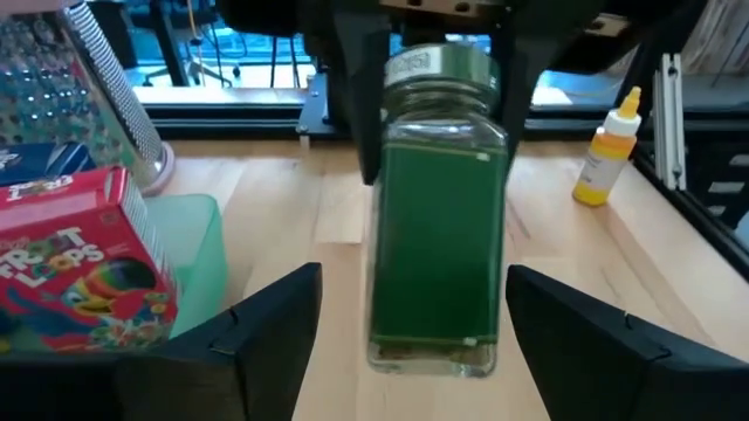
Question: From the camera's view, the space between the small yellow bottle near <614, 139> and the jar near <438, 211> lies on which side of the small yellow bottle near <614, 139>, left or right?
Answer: Left.

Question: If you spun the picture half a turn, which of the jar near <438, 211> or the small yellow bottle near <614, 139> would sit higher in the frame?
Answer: The jar.

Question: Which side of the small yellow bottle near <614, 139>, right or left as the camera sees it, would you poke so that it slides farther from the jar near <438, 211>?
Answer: Left.

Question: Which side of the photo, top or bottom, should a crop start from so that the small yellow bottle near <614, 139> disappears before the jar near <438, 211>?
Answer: Top.

